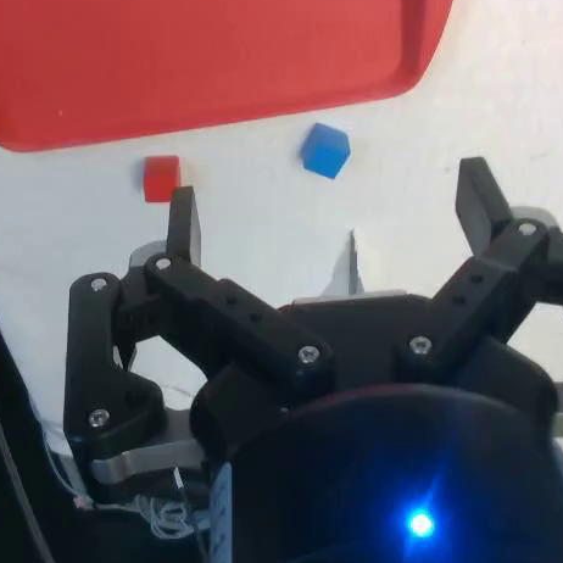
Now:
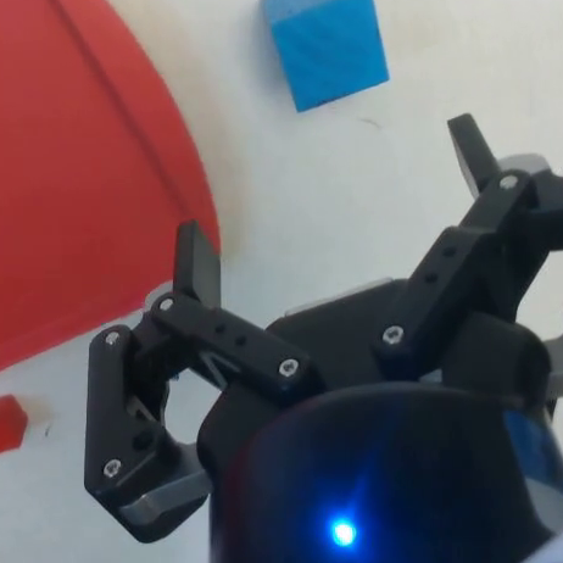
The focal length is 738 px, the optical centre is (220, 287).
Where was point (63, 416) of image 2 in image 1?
[208, 188]
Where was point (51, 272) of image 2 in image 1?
[268, 54]
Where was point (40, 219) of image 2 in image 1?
[285, 3]
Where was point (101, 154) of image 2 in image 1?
out of view
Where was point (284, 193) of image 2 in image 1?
[485, 41]
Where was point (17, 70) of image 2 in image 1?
out of view
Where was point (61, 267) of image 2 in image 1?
[278, 52]
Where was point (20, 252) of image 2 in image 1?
[252, 28]
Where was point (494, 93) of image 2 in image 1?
out of view
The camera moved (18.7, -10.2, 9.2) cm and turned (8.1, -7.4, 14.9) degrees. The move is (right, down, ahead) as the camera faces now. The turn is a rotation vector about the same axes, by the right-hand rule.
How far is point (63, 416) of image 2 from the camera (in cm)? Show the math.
Same point in image 1: (208, 188)
Lens distortion: small
Without the rotation = (208, 188) rotated by (-8.1, 7.4, -14.9) degrees = (291, 286)
Shift in x = 291 - 63 = 228 px
Pixels from centre = 291 - 220 = 71 px
Depth = (focal length * move right - pixels from centre * move ahead) / shift = (738 * 18.7 - 71 * 9.2) / 228 = (13800.6 - 653.2) / 228 = 13147.4 / 228 = 57.7 cm
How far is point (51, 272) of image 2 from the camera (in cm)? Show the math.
Same point in image 1: (268, 54)
Lens distortion: small
Without the rotation = (268, 54) rotated by (-8.1, 7.4, -14.9) degrees = (313, 145)
Shift in x = 313 - 51 = 262 px
Pixels from centre = 313 - 220 = 93 px
Depth = (focal length * move right - pixels from centre * move ahead) / shift = (738 * 18.7 - 93 * 9.2) / 262 = (13800.6 - 855.6) / 262 = 12945 / 262 = 49.4 cm
